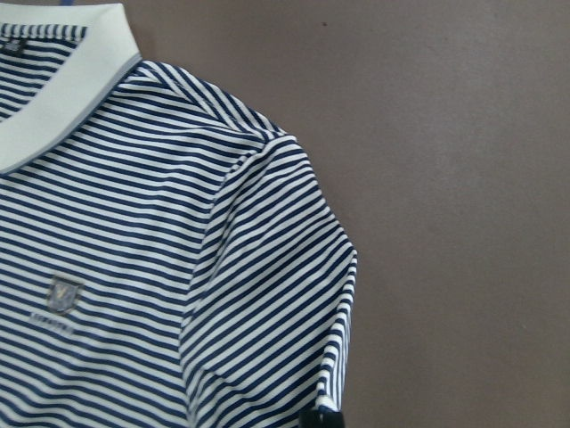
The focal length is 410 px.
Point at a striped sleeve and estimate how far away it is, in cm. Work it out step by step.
Pixel: (264, 339)
Edges: (193, 276), (352, 292)
Size in pixels = √((352 − 193)² + (292 − 276)²) = 160 px
Physical size ≈ 9.0 cm
Depth = focal length × physical size ÷ size in pixels = 410 × 9.0 ÷ 160 = 23.1 cm
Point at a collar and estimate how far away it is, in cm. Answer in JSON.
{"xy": [108, 53], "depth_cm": 26.8}
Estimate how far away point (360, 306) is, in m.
0.23
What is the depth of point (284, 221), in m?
0.23
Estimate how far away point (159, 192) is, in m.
0.25
